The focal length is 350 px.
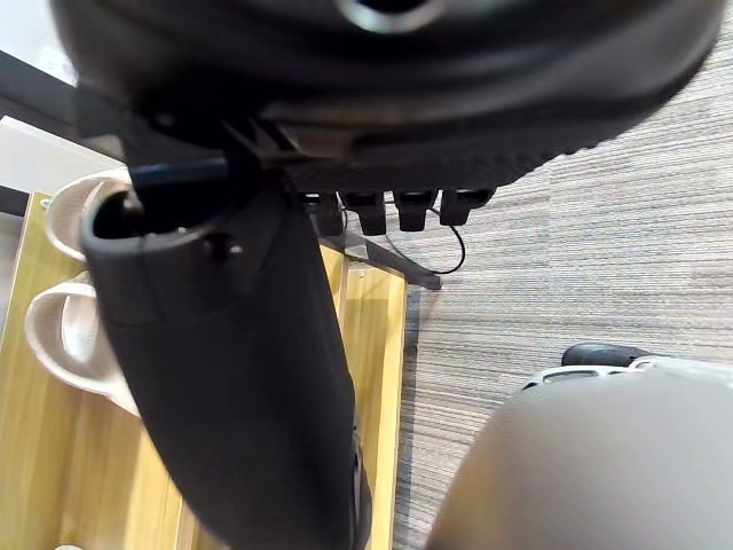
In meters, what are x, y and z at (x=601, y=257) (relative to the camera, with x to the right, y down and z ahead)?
(0.341, -0.033, 0.517)

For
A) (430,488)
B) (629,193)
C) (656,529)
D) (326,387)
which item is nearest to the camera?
(326,387)

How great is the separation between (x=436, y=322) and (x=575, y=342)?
223mm

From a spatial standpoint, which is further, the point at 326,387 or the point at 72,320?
the point at 72,320

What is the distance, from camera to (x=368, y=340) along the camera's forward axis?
22.20 inches

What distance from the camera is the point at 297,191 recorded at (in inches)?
2.48

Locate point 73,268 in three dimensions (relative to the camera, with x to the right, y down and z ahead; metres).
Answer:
(-0.321, -0.011, 0.364)

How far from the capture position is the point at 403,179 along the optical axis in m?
0.07

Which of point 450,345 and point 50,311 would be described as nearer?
point 50,311

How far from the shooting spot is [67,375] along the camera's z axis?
0.27 metres

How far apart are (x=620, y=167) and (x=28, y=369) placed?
788 millimetres

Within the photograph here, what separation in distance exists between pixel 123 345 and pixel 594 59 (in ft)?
0.23

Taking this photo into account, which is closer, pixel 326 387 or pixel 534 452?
pixel 326 387

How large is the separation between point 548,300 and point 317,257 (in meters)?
0.56

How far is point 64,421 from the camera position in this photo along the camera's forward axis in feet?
1.18

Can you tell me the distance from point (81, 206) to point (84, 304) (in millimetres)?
79

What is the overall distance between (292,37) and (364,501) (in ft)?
0.31

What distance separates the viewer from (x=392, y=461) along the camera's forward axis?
0.55 metres

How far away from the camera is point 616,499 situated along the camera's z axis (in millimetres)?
101

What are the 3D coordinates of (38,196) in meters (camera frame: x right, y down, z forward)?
(-0.340, -0.084, 0.342)

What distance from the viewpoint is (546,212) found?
568 millimetres

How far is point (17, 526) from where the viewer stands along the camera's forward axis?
0.32 m

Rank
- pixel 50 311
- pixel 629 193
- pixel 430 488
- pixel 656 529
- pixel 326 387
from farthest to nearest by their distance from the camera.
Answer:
pixel 430 488 → pixel 629 193 → pixel 50 311 → pixel 656 529 → pixel 326 387
